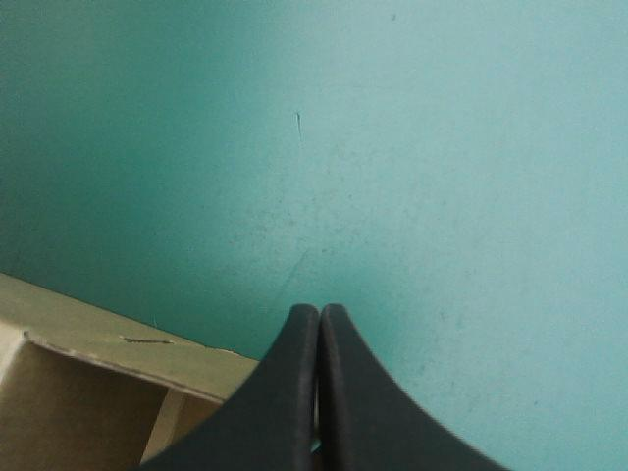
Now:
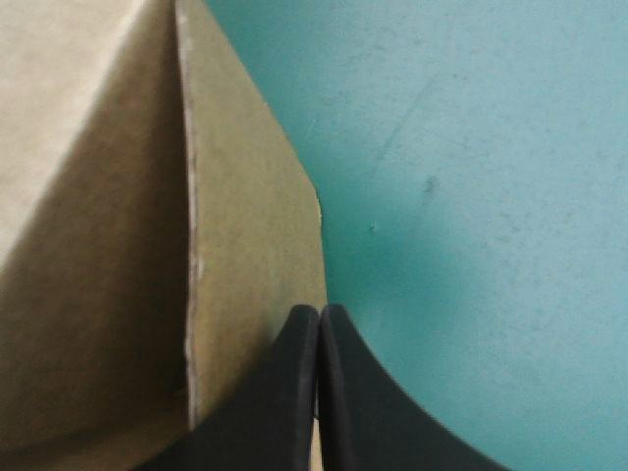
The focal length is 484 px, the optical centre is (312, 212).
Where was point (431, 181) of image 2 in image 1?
hidden
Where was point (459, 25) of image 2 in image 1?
[321, 210]
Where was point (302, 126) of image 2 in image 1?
[192, 300]
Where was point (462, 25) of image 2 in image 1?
[323, 210]
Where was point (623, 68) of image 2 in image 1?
[451, 244]
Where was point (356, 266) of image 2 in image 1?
hidden
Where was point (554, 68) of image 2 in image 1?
[398, 245]
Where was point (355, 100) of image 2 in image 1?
[238, 275]
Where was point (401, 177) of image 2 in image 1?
hidden
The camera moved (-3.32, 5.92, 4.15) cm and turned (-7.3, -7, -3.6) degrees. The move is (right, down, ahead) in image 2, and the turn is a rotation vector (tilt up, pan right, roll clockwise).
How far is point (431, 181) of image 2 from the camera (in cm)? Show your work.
Same point in image 1: hidden, so can't triangulate
Depth ~ 25.5 cm
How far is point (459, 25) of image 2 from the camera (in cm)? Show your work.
Same point in image 1: (321, 210)
Lens distortion: small
Without the rotation = (321, 210) rotated by (7.3, 7, 3.6) degrees = (383, 150)
Parallax in y = 150 - 25 = 125 px
Pixels from centre = 150 - 212 = -62 px
Depth = (focal length * move down - pixels from centre * move ahead) / parallax = (484 * 5.92 - (-62) * 4.15) / 125 = (2865.28 - (-257.3)) / 125 = 3122.58 / 125 = 25.0 cm
